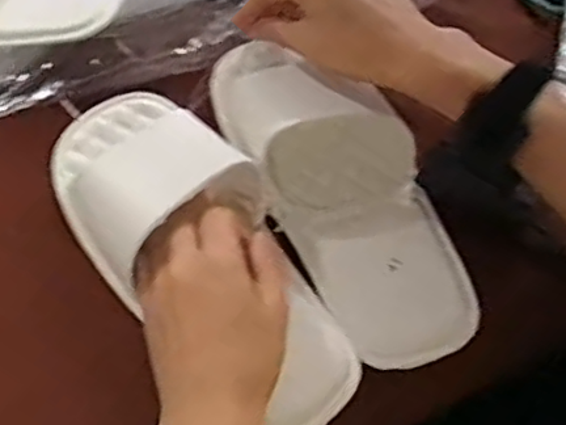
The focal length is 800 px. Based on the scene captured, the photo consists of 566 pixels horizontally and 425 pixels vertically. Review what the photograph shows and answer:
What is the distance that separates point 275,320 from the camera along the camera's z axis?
1.335ft

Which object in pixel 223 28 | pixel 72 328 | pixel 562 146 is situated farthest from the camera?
pixel 223 28

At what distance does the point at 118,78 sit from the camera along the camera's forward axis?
56.5cm

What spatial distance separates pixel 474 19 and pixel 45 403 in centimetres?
40.5

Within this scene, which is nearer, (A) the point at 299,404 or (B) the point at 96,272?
(A) the point at 299,404

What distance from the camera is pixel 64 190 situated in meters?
0.495

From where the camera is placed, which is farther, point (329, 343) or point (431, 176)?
point (431, 176)

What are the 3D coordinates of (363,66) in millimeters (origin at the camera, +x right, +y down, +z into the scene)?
(46, -84, 468)

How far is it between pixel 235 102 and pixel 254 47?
0.059 metres

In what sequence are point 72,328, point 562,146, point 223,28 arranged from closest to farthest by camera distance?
point 562,146 < point 72,328 < point 223,28

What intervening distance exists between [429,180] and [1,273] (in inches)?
10.44

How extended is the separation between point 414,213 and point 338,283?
67 millimetres

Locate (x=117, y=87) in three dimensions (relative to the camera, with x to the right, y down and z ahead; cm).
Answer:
(-11.6, -8.8, 56.1)

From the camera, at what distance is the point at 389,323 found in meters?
0.456

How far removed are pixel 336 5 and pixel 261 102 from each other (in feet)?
0.279

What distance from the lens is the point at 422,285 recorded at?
46.3 cm

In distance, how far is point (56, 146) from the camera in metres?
0.516

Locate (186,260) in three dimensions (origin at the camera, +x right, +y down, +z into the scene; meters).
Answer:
(-0.051, 0.025, 0.425)

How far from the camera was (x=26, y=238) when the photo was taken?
485 mm

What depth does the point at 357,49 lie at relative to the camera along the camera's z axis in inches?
18.20

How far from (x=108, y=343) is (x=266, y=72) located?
200mm

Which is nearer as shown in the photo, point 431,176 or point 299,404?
point 299,404

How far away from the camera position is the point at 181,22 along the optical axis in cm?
59.0
